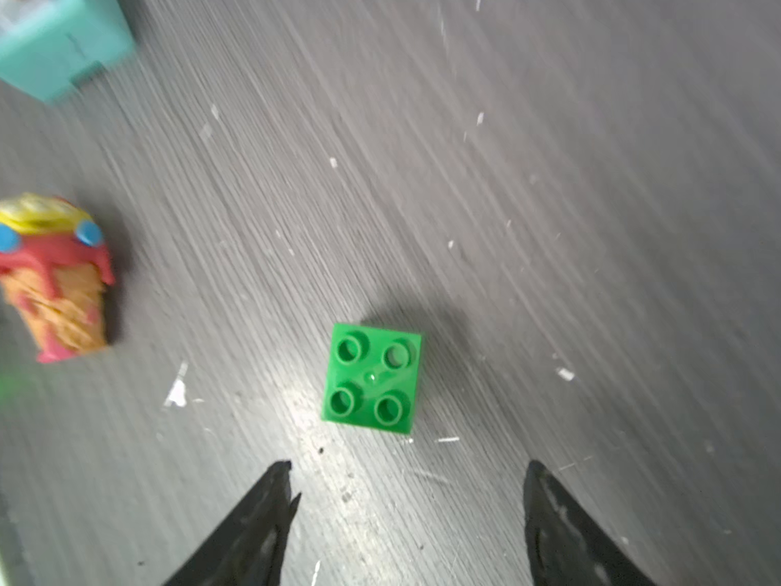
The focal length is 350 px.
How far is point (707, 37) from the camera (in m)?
0.156
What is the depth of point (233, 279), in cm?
16.6
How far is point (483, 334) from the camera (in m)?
0.152
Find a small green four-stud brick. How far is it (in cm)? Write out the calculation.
Pixel: (372, 378)
Opposite edges: (327, 372), (417, 384)
Size in pixels = sqrt((417 - 327)^2 + (384 - 372)^2) = 91 px
True size: about 3.1 cm
Distance = focal length * true size / size in pixels = 350 * 3.1 / 91 = 11.9 cm
